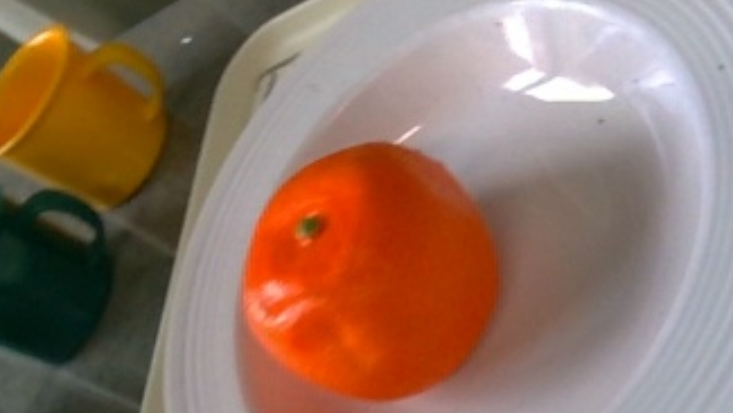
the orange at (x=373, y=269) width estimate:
0.072 m
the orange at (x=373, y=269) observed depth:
0.235 m
